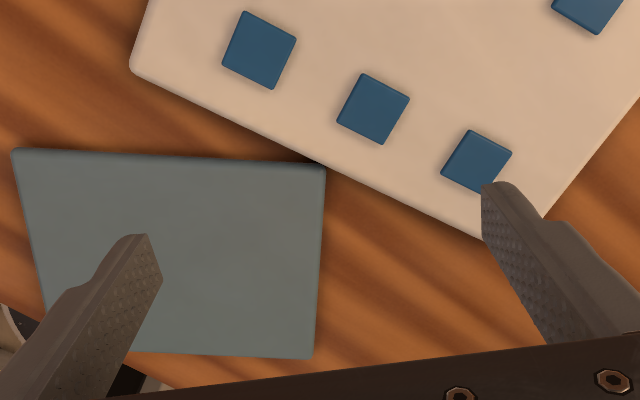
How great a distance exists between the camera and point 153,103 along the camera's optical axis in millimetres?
239

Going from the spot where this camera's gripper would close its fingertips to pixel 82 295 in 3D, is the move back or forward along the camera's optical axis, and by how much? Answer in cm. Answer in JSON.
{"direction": "back", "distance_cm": 3.3}

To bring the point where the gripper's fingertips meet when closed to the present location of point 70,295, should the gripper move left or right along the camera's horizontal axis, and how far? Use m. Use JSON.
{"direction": "left", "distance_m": 0.067}

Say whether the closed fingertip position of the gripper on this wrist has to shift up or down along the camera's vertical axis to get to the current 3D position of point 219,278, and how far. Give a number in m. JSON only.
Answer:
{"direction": "down", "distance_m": 0.033}

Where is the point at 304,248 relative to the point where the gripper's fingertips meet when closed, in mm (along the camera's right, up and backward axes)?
(-7, -15, -100)

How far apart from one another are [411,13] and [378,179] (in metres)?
0.078

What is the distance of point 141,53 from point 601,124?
0.216 m

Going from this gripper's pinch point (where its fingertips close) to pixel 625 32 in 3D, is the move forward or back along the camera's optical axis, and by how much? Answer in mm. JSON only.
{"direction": "forward", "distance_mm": 48}

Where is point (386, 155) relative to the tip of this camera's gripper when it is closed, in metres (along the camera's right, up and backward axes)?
(0.034, 0.033, -0.073)

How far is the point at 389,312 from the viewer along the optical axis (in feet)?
0.962

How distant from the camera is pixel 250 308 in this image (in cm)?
28.2

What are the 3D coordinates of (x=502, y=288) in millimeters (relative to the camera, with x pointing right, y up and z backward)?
(107, -52, -285)

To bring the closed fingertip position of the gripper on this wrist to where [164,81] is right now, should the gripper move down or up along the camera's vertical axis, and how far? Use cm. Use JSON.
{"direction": "up", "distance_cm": 6.6}

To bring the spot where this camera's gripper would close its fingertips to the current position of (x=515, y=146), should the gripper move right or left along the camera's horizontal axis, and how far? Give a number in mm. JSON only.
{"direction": "right", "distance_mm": 97}

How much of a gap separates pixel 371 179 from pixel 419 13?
0.080 metres

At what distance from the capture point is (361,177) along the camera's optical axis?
0.796ft

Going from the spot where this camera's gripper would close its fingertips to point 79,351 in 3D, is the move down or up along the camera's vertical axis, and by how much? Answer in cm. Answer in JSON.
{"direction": "down", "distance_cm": 2.4}

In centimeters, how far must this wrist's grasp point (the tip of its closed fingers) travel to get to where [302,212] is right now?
9.1

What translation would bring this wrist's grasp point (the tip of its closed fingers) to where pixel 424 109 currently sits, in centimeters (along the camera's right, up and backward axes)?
(5.1, 5.4, -6.3)

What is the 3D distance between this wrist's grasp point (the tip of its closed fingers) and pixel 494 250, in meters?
0.058
